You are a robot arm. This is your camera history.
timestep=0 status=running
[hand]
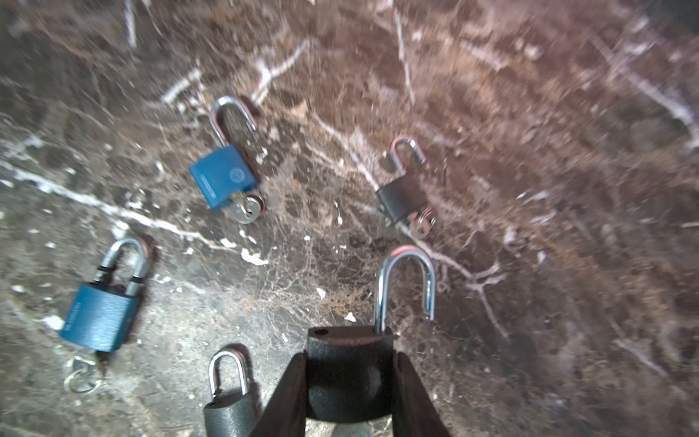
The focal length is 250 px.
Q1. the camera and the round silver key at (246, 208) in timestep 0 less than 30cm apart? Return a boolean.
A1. true

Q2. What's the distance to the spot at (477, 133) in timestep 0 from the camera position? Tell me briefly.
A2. It's roughly 21.3cm from the lens.

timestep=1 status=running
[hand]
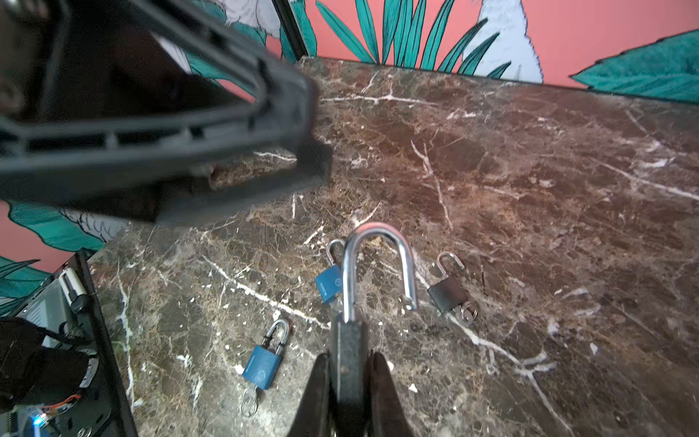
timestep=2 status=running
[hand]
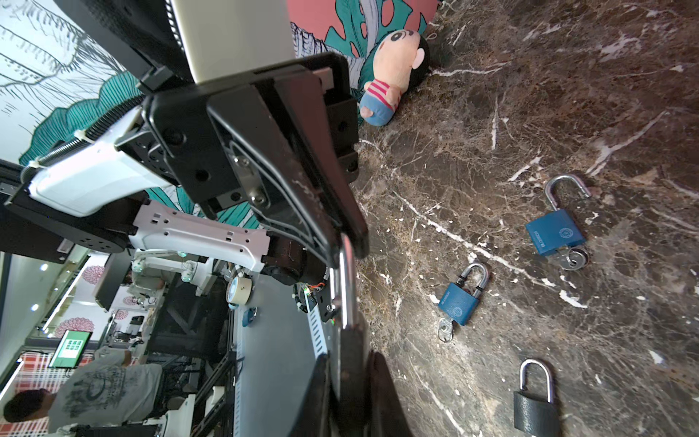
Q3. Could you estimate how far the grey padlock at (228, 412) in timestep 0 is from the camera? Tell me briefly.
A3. Estimated at 16.1cm.

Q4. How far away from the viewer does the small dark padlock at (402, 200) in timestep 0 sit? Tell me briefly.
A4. Close to 18.7cm.

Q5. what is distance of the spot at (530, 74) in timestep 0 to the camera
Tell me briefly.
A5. Roughly 22.4cm from the viewpoint.

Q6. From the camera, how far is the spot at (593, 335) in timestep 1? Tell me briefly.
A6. Somewhere near 22.2cm.

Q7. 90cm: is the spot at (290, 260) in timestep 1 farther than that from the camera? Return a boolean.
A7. false

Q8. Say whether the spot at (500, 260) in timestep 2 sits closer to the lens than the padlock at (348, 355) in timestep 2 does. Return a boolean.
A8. false

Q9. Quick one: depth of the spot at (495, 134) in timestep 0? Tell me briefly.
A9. Estimated at 21.4cm.

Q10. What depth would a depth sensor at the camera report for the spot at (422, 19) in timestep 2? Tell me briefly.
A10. Looks like 59.7cm.

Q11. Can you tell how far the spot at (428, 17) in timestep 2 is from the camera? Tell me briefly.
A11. Estimated at 59.8cm.

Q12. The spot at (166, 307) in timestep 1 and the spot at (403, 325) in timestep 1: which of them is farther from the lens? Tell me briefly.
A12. the spot at (166, 307) in timestep 1

